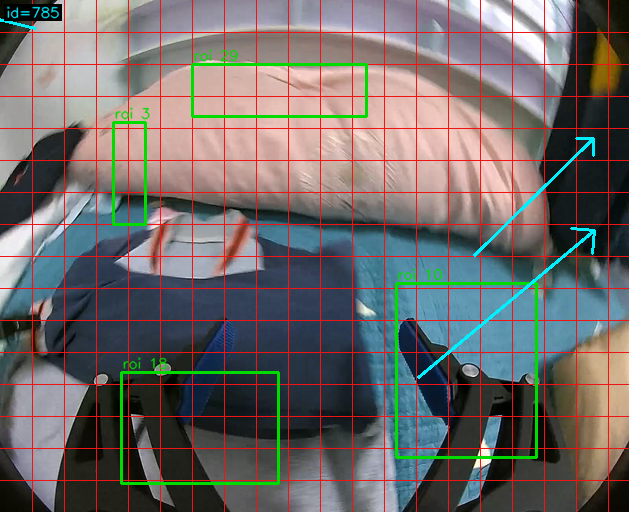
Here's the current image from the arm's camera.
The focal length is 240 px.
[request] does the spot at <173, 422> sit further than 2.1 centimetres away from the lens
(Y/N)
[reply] Y
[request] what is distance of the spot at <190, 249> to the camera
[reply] 30.0 centimetres
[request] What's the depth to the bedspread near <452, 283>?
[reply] 30.6 centimetres
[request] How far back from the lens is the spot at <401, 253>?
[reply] 34.2 centimetres
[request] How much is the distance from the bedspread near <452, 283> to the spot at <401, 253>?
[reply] 9.0 centimetres
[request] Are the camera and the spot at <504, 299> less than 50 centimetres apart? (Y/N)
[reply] Y
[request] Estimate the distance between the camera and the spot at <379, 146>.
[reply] 26.2 centimetres
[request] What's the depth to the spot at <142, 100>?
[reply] 29.3 centimetres
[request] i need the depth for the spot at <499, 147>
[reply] 25.9 centimetres
